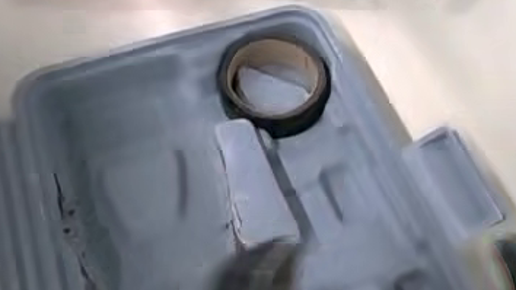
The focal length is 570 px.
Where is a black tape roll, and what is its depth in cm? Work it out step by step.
Location: (257, 51)
Edge pixels: (222, 58), (323, 106)
Size in pixels = √((323 − 222)² + (106 − 58)²) = 112 px
Real size ≈ 4.4 cm
Distance = focal length × real size / size in pixels = 570 × 4.4 / 112 = 22.4 cm
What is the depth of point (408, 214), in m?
0.20
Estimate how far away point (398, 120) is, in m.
0.23
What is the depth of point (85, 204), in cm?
19.2
